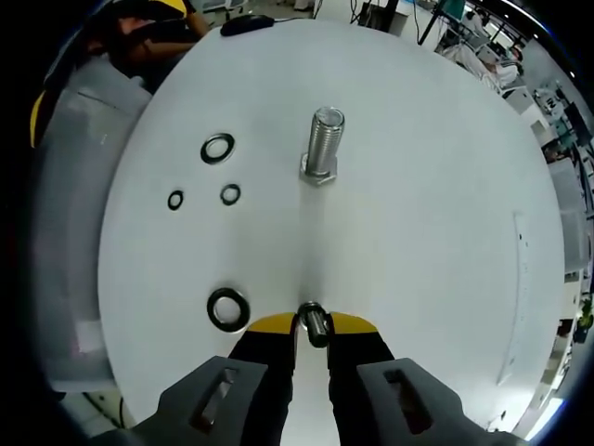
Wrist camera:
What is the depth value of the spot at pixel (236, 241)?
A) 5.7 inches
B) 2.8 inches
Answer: A) 5.7 inches
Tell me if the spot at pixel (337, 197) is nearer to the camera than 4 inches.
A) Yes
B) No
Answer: B) No
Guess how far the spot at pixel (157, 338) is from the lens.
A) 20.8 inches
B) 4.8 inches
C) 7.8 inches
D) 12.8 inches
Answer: B) 4.8 inches
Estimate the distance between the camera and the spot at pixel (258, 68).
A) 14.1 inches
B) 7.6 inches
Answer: B) 7.6 inches
